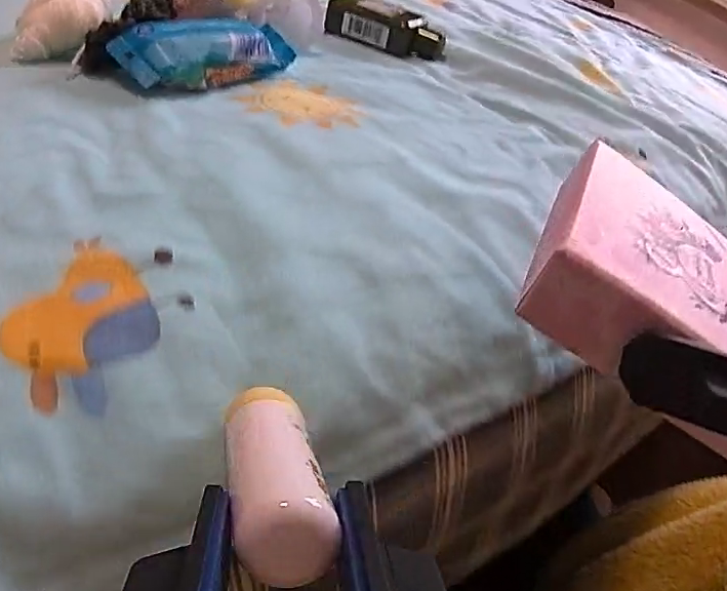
Euclidean distance the dark green bottle near x=382, y=27 to the white wad near x=59, y=17	20.4 centimetres
the dark green bottle near x=382, y=27 camera range	39.4 centimetres
estimated depth of the white wad near x=59, y=17	29.7 centimetres
estimated depth of the blue wipes pack near x=198, y=53	29.1 centimetres
camera range to the yellow cap near x=261, y=395	14.6 centimetres
depth at the spot at x=48, y=405	14.3 centimetres
direct distance the yellow cap near x=261, y=395–the blue wipes pack near x=198, y=53	21.2 centimetres
